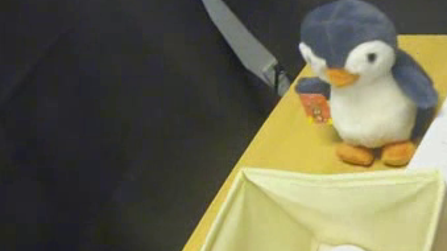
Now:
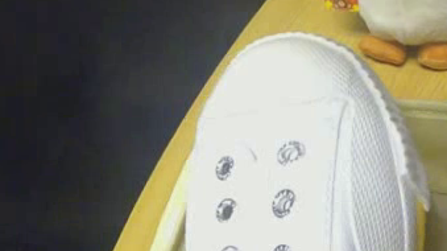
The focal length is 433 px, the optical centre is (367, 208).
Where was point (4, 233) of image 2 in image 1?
out of view
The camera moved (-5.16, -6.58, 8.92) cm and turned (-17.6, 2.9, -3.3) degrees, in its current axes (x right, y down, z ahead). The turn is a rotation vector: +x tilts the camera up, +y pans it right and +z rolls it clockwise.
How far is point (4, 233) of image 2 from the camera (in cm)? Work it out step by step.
Same point in image 1: out of view, so can't triangulate
Depth: about 63.8 cm
